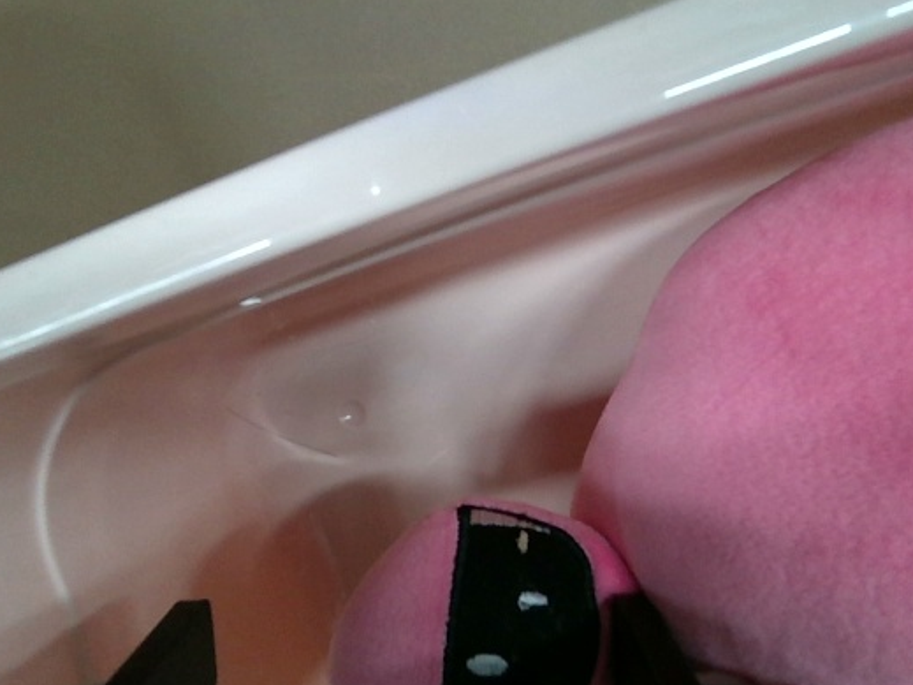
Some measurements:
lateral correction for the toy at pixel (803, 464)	right
